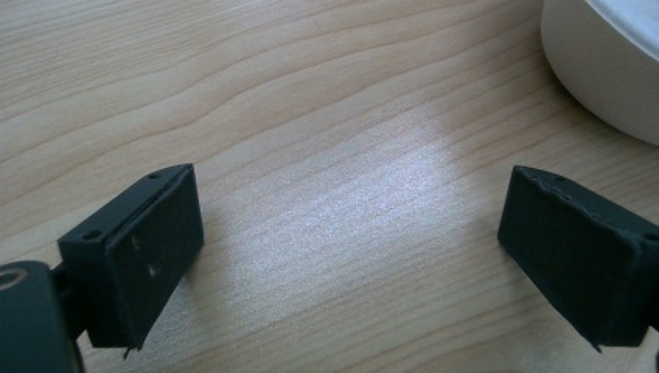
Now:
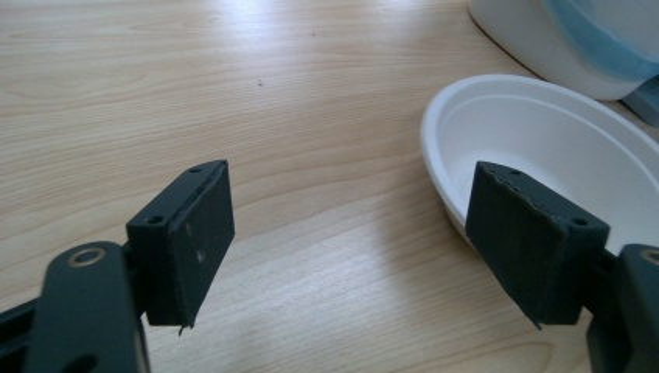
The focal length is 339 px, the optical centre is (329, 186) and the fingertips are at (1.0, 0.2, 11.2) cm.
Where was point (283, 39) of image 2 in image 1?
out of view
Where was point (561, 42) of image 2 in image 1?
out of view
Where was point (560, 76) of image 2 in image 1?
out of view
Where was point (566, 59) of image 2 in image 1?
out of view
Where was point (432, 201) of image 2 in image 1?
[535, 57]
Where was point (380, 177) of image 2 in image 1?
[444, 35]
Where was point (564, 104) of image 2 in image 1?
out of view
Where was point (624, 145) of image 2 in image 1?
out of view
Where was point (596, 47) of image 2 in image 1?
out of view
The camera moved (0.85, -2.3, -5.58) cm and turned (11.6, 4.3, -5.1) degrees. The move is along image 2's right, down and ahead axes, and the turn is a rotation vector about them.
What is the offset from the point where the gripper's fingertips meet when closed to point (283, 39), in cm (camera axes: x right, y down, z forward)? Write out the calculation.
Same point in image 1: out of view, so can't triangulate
Depth ~ 27.1 cm
Right of the camera ~ -3.7 cm
Down from the camera ~ -11.9 cm
Offset = (right, down, depth) - fingertips = (-3.7, -11.9, 27.1) - (1.0, 0.2, 11.2) = (-4.7, -12.1, 15.9) cm
Would the fingertips close on that exact spot? no
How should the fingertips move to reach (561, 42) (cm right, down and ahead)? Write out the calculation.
Same point in image 1: out of view, so can't triangulate
Depth ~ 25.2 cm
Right of the camera ~ 17.5 cm
Down from the camera ~ -10.9 cm
Offset = (right, down, depth) - fingertips = (17.5, -10.9, 25.2) - (1.0, 0.2, 11.2) = (16.5, -11.1, 14.0) cm
Would the fingertips close on that exact spot? no
